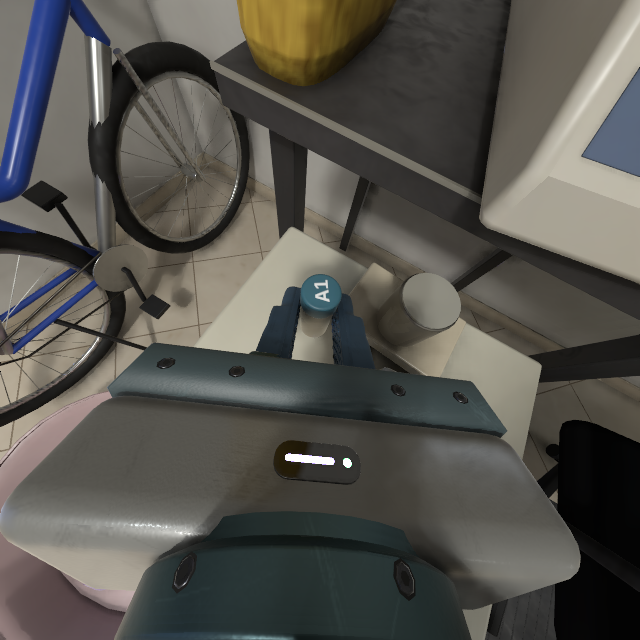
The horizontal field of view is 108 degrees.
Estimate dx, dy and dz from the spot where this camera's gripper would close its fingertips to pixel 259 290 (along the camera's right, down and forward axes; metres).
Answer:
(-0.065, -0.020, 0.091)

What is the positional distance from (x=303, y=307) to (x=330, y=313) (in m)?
0.02

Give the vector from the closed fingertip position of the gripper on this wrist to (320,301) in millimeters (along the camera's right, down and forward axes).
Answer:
(2, 2, -36)

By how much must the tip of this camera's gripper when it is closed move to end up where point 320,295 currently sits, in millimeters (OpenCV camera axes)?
(2, -1, -35)

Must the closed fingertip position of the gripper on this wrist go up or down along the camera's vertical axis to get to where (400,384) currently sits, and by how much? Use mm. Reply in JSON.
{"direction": "down", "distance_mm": 33}

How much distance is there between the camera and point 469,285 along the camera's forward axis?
94.1 cm

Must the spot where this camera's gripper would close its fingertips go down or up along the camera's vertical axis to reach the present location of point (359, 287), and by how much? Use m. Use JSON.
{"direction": "up", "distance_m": 0.022}

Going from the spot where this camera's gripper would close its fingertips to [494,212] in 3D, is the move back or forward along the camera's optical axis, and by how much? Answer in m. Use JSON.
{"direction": "back", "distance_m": 0.036}

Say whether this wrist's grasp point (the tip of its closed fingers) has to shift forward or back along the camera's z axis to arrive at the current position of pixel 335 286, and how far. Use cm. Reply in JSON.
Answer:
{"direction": "back", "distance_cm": 3.2}

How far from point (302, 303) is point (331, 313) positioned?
0.059 feet

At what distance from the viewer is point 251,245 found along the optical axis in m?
1.03

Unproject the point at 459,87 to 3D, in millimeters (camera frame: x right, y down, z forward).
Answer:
(127, -212, 210)

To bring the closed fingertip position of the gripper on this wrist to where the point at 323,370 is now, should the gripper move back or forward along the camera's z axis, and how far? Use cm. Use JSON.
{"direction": "back", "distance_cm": 8.8}

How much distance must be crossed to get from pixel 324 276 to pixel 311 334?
0.06 metres

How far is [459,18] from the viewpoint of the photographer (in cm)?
25.6

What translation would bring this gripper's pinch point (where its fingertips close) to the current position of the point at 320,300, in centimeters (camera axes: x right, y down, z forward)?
(0.2, 0.2, -3.6)

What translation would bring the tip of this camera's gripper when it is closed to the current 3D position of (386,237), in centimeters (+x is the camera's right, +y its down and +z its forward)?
(27.8, -33.1, 79.4)

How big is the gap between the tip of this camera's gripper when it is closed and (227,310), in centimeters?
12.5

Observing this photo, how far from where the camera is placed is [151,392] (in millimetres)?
60

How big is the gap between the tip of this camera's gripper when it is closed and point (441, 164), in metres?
0.14
